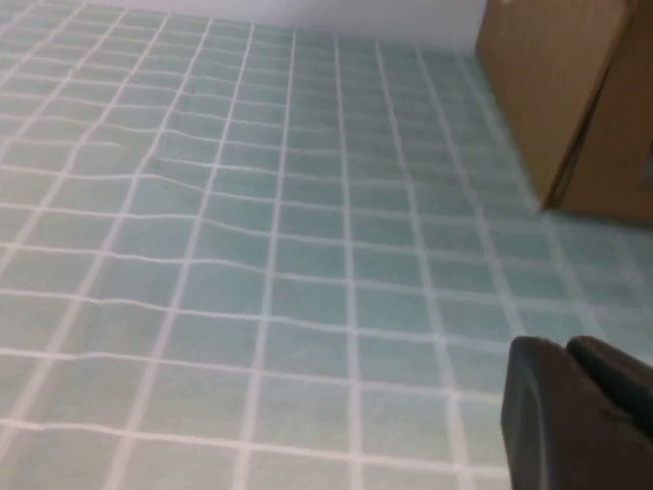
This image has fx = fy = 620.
Measured from the camera, pixel (20,173) is 389 millimeters away.
Looking at pixel (335,406) and pixel (472,237), the camera sits closer to pixel (335,406).
From pixel (69,357) to pixel (602,186) it is 355 millimeters.
Along the camera's viewing axis, pixel (69,357) is 276 millimeters out.
